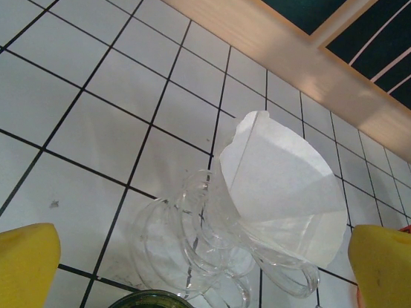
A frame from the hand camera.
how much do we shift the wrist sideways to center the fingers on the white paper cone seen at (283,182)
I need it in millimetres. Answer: Right by 64 millimetres
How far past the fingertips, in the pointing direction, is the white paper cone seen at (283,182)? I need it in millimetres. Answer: Approx. 122 millimetres
